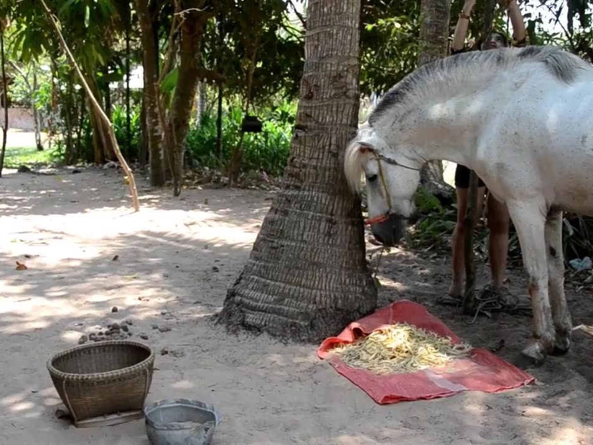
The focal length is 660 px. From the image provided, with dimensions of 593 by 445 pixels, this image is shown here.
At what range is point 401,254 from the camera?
6290mm

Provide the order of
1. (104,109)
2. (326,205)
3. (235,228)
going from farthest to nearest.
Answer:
(104,109), (235,228), (326,205)

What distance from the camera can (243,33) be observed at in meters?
10.5

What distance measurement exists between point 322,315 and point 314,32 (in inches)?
65.7

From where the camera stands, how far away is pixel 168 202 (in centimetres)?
905

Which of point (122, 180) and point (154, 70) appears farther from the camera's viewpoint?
point (122, 180)

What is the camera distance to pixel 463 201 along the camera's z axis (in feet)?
14.5

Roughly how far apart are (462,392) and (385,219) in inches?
40.4

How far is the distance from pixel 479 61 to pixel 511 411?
6.03 feet

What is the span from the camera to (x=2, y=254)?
5.93 metres

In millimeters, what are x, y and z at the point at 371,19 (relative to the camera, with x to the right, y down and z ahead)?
(1141, -3083, 10069)

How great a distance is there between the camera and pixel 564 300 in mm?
3786

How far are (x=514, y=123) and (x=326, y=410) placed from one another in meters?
1.73

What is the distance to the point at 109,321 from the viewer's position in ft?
14.0

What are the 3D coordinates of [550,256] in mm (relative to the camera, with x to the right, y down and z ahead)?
(1459, 193, 3770)

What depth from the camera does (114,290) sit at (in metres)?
4.97

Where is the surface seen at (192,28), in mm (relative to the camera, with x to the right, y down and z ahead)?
(-1550, -2897, 9972)

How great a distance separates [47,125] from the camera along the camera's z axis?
2109 centimetres

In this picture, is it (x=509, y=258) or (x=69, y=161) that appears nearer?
(x=509, y=258)

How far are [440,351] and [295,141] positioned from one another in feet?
4.94

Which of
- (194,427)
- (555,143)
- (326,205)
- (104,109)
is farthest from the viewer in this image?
(104,109)

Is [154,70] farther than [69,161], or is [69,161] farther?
[69,161]

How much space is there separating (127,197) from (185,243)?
3230 millimetres
